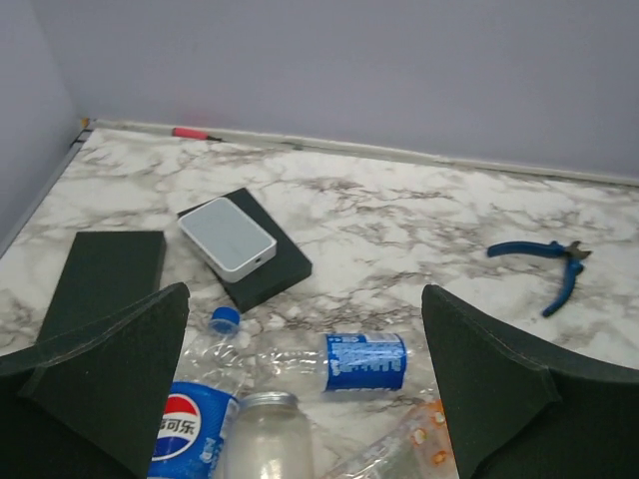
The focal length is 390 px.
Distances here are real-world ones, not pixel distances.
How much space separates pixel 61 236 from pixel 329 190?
1.186ft

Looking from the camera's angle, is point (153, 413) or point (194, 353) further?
point (194, 353)

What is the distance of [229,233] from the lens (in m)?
0.454

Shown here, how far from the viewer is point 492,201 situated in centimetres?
62.1

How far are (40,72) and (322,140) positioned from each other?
0.429 metres

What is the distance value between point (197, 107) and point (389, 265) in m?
0.414

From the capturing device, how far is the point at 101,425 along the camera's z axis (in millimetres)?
90

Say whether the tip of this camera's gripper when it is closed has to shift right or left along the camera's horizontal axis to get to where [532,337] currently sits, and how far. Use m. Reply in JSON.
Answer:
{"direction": "right", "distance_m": 0.058}

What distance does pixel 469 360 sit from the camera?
0.338 feet

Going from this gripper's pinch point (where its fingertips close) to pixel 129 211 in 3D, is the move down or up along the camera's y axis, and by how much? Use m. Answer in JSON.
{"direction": "up", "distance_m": 0.063}

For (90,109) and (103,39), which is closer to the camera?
(103,39)

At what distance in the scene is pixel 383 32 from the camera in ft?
1.791

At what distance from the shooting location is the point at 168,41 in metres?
0.567

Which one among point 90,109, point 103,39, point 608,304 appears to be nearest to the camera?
point 608,304

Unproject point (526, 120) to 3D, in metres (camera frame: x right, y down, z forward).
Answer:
(0.336, -0.205, 0.639)

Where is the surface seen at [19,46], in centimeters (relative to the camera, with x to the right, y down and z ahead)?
(-40.2, -26.2, 51.4)

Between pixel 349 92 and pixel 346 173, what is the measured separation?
0.418ft

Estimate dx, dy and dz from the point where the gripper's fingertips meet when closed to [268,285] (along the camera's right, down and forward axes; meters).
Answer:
(-0.055, 0.028, 0.291)

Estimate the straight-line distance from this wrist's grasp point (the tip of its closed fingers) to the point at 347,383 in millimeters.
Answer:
242

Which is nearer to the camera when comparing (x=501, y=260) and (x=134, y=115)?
(x=501, y=260)

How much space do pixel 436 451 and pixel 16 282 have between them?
1.538ft

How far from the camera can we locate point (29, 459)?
0.227ft

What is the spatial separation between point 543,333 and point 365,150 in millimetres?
390

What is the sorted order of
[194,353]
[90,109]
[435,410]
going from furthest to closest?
[90,109]
[194,353]
[435,410]

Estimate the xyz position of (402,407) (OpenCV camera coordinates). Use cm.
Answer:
(8.1, 16.6, 39.5)

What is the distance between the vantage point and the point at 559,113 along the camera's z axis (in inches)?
24.70

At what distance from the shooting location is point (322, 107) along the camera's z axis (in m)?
0.639
